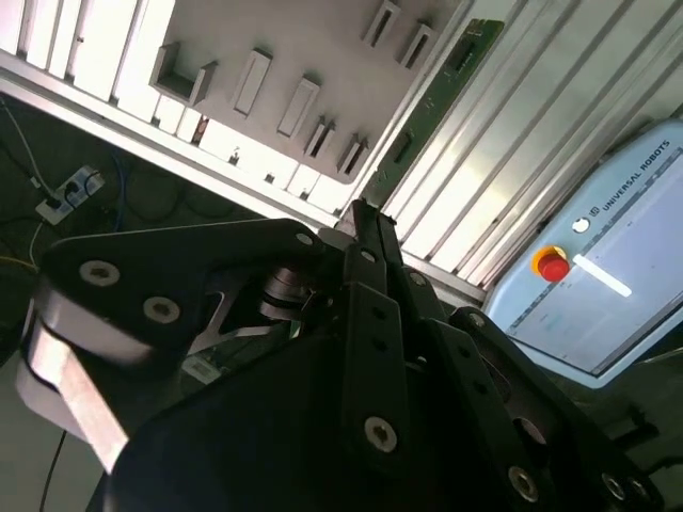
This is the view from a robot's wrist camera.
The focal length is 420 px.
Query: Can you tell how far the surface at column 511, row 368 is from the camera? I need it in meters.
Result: approximately 0.110 m
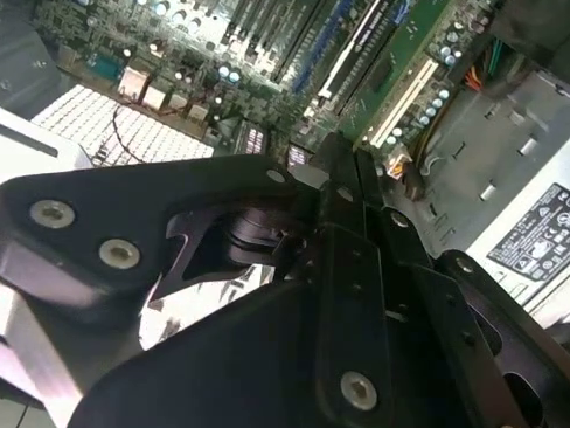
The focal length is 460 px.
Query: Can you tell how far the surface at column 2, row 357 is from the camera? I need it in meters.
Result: approximately 0.084 m
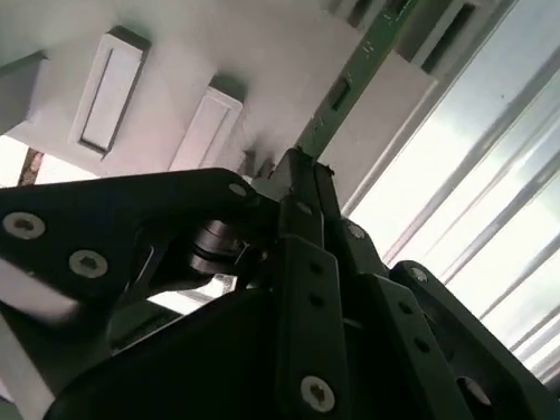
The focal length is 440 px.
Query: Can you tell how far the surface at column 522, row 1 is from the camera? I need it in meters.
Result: approximately 0.191 m
